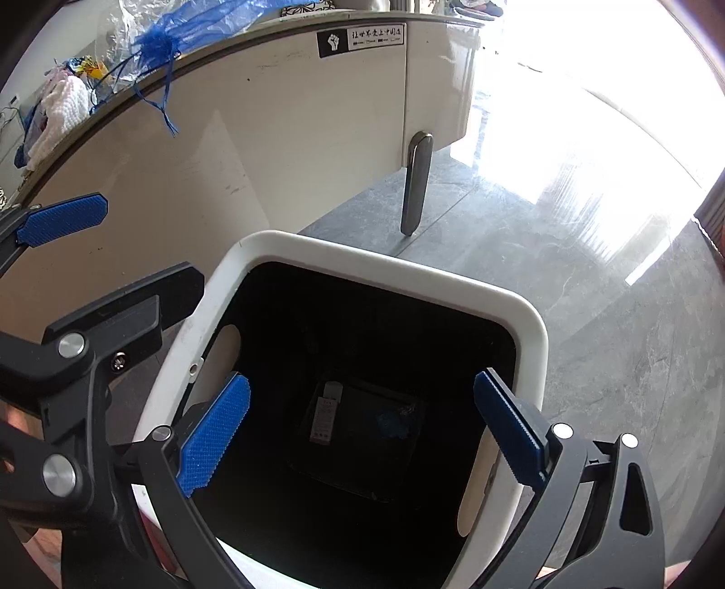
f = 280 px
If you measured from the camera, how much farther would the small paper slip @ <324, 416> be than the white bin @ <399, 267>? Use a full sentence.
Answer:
Behind the white bin @ <399, 267>, at a greater camera distance, sits the small paper slip @ <324, 416>, by 201mm.
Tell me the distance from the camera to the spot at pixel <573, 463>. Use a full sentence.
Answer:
From the lens, the spot at pixel <573, 463> is about 48mm away.
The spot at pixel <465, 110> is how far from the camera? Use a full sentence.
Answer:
From the lens, the spot at pixel <465, 110> is about 375mm away.
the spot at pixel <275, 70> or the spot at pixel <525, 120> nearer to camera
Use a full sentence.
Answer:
Looking at the spot at pixel <275, 70> and the spot at pixel <525, 120>, the camera sits closer to the spot at pixel <275, 70>.
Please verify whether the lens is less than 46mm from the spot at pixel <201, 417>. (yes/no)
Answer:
No
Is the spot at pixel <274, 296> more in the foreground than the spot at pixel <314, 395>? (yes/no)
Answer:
Yes
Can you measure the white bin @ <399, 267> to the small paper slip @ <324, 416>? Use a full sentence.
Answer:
Going straight from the white bin @ <399, 267> to the small paper slip @ <324, 416> covers 278mm.
